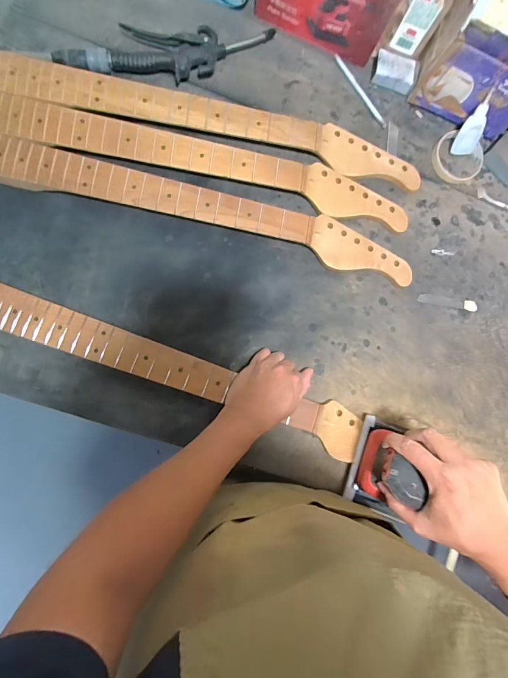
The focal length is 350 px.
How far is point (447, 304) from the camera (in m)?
0.579
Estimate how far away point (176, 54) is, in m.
0.508
